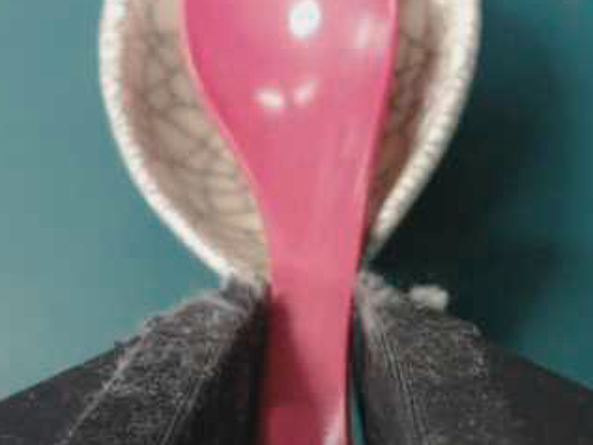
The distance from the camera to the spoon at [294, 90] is 17.8 centimeters.
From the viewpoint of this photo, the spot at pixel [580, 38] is 22.1 centimeters away.
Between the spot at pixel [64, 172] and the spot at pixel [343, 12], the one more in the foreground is the spot at pixel [343, 12].
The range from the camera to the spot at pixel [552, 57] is 21.9 centimeters.
